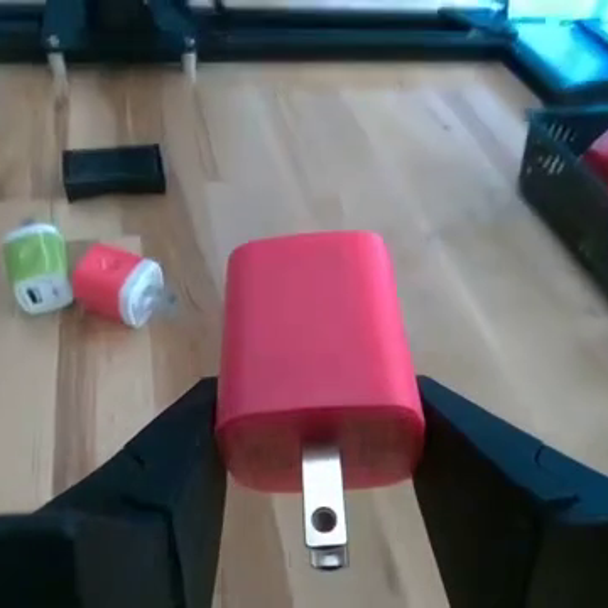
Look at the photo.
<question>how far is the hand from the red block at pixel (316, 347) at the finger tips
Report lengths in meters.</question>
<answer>That's about 0.031 m.</answer>
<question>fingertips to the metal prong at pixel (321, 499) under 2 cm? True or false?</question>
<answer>False.</answer>
